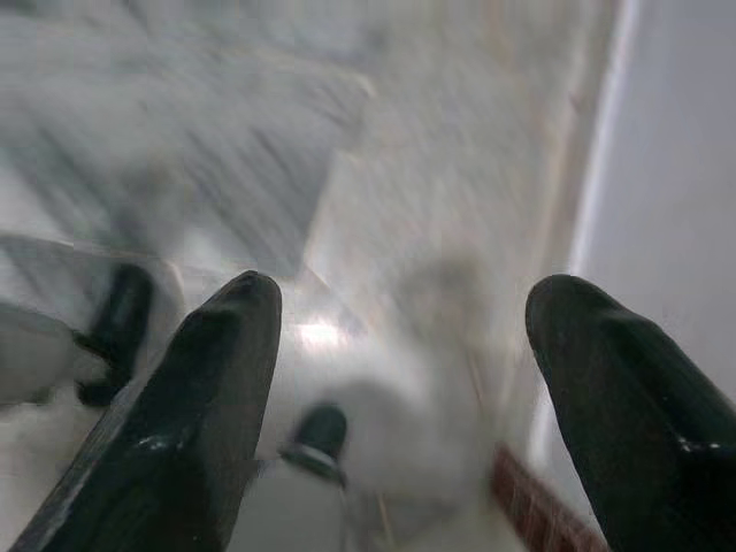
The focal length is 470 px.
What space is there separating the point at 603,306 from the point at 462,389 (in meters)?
0.58

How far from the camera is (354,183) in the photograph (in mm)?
658

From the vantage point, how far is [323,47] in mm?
678

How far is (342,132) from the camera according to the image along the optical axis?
665 mm

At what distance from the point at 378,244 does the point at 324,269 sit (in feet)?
0.27

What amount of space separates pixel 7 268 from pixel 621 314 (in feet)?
2.55

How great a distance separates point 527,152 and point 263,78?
39.6cm

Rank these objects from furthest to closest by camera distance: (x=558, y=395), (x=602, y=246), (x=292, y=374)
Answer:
1. (x=292, y=374)
2. (x=602, y=246)
3. (x=558, y=395)

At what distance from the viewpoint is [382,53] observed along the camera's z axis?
680 millimetres

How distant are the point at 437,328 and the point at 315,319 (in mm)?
169

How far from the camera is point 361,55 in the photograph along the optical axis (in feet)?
2.23

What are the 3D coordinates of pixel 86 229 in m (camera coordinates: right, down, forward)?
(-0.392, -0.050, 0.642)

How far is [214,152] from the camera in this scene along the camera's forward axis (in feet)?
2.16

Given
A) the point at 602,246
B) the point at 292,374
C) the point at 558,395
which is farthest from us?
the point at 292,374

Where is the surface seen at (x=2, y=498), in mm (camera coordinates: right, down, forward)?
(-475, 305, 600)

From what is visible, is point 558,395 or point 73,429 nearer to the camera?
point 558,395

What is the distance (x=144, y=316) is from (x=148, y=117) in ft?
0.93

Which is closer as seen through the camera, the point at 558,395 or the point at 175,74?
the point at 558,395

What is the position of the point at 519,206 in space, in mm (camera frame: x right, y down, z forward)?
(216, -84, 661)

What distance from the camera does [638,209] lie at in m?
0.49

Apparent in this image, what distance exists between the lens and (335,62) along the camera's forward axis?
0.68 m

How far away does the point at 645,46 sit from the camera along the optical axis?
56.3cm
